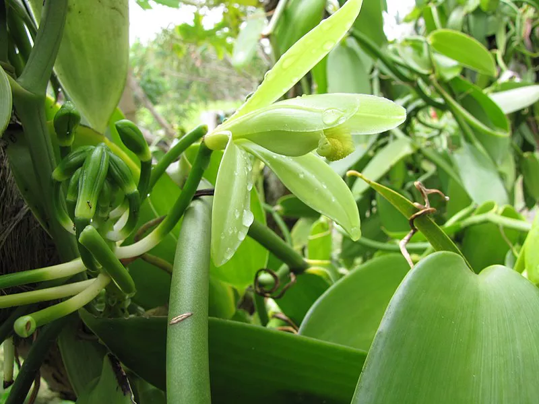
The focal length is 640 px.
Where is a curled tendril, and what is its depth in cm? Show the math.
Position in the image: (275, 286)
Opposite edges: (254, 284), (293, 284)
Size in pixels = 293 − 254 = 39 px
Real size ≈ 1.9 cm
Distance = focal length × real size / size in pixels = 640 × 1.9 / 39 = 31.2 cm
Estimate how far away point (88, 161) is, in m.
0.20
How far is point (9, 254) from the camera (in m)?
0.25
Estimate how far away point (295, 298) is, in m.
0.35
